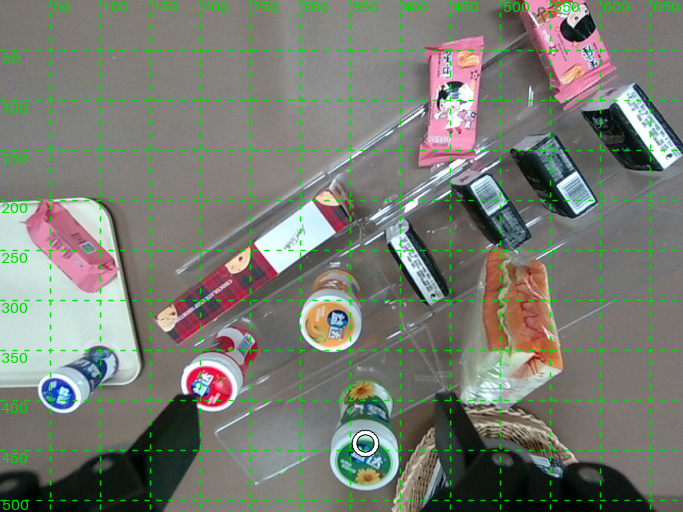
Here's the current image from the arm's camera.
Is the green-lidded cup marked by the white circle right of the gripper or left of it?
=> right
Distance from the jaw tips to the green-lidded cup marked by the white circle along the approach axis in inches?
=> 6.0
